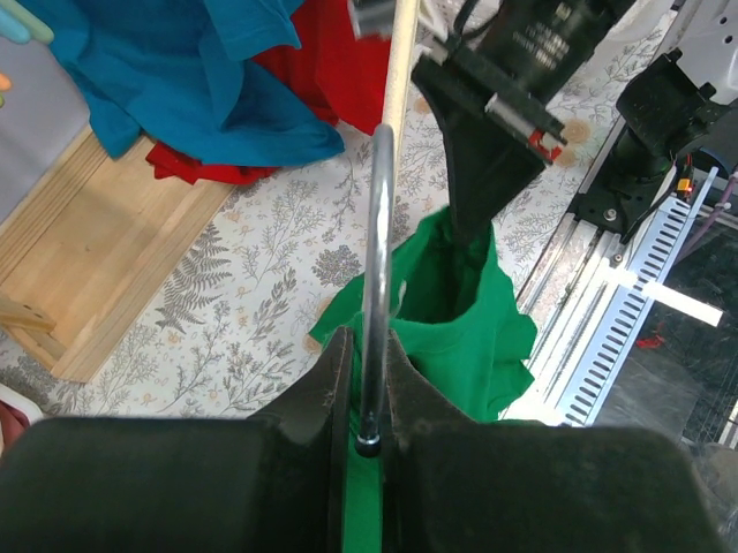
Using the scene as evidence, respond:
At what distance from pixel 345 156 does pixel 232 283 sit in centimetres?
23.4

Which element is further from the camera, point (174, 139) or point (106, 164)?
point (106, 164)

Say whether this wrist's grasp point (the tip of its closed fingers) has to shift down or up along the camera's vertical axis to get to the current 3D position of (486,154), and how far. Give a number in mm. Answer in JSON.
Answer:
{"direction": "up", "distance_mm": 100}

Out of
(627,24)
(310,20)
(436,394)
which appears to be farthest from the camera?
(627,24)

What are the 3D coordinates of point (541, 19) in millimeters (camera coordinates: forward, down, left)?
(241, -143, -92)

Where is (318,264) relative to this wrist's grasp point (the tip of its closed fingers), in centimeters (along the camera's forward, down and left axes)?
(43.2, -4.2, 6.5)

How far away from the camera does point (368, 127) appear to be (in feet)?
1.738

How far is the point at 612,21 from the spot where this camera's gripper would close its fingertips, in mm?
232

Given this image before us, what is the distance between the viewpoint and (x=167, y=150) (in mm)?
647

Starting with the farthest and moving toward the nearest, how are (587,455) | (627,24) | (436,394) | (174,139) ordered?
(174,139)
(627,24)
(436,394)
(587,455)

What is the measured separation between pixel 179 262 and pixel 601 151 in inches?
22.67

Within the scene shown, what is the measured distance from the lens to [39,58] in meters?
0.645

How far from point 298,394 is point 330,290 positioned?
47.8 centimetres

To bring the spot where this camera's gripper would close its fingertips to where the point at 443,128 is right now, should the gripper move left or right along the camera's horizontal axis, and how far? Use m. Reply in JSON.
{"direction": "right", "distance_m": 0.049}

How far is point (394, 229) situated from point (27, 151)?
59.8cm

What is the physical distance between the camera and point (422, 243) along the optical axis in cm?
32.7

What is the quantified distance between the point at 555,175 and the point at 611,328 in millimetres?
203

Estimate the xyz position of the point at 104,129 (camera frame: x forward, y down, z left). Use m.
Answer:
(0.653, -0.225, 0.394)

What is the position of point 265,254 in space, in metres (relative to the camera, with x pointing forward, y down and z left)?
(0.598, -0.038, 0.142)

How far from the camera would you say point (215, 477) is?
3.2 cm

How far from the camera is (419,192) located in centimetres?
59.0

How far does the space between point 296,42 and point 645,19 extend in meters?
0.434

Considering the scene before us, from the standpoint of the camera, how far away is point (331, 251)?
583mm

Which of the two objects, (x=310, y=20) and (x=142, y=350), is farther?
(x=142, y=350)

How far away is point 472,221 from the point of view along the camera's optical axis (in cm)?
30.8

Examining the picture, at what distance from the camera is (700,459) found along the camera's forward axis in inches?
17.61

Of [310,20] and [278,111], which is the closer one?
[310,20]
